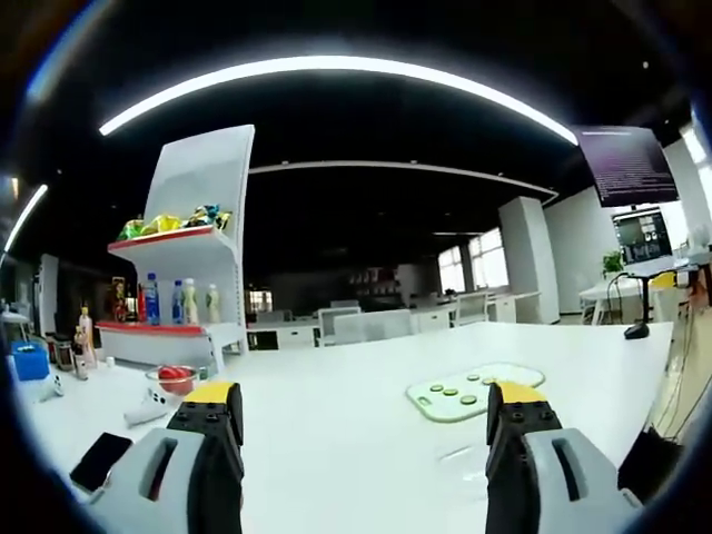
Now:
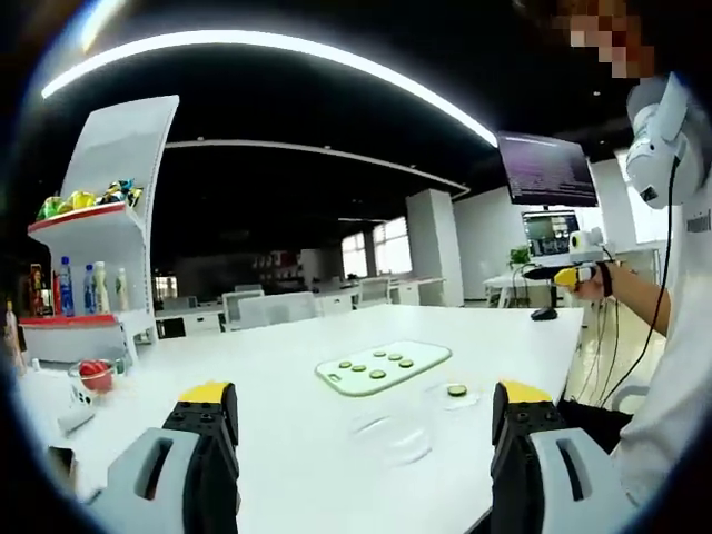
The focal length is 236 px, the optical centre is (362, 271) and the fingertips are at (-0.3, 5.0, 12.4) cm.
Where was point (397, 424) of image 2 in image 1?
[480, 455]
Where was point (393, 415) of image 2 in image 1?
[479, 444]
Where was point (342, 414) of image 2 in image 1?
[427, 440]
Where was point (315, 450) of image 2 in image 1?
[391, 475]
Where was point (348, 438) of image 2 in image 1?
[429, 465]
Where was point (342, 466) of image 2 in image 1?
[414, 495]
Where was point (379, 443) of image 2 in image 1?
[462, 472]
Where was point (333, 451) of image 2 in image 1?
[409, 478]
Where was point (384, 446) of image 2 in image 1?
[466, 476]
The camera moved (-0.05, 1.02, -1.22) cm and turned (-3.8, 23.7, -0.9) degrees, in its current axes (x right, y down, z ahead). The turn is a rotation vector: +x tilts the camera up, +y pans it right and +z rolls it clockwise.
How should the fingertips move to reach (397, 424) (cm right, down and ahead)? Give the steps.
In image 1: (480, 455)
Lens distortion: too large to triangulate
Depth ~ 26.7 cm
Right of the camera ~ 4.7 cm
Down from the camera ~ 20.7 cm
From the fingertips = (right, down, depth) - fingertips = (4.7, 20.7, 26.7) - (-0.3, 5.0, 12.4) = (5.0, 15.7, 14.3) cm
Between the fingers? no
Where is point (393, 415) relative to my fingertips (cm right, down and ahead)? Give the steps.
In image 1: (479, 444)
Lens distortion: too large to triangulate
Depth ~ 29.1 cm
Right of the camera ~ 4.4 cm
Down from the camera ~ 20.7 cm
From the fingertips = (right, down, depth) - fingertips = (4.4, 20.7, 29.1) - (-0.3, 5.0, 12.4) = (4.7, 15.7, 16.7) cm
Between the fingers? no
